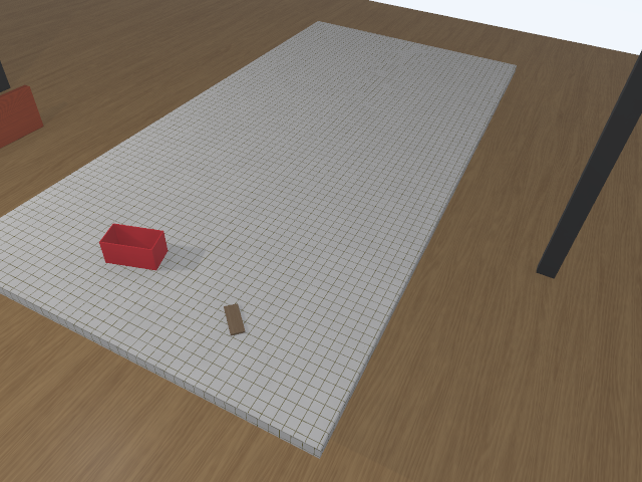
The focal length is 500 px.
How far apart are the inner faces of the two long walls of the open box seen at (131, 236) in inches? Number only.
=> 2
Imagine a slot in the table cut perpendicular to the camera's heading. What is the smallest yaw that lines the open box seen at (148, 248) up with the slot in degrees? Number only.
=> 9
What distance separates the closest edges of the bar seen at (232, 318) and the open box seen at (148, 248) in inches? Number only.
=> 6
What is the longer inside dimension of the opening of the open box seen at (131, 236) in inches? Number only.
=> 4
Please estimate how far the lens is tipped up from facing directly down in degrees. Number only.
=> 48
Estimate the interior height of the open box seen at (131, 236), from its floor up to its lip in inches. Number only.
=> 2
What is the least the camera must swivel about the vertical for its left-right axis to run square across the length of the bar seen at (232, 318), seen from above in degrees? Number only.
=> 21
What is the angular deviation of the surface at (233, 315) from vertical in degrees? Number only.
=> 90
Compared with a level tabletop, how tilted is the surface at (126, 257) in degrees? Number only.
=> 90
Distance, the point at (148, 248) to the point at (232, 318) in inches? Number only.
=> 10
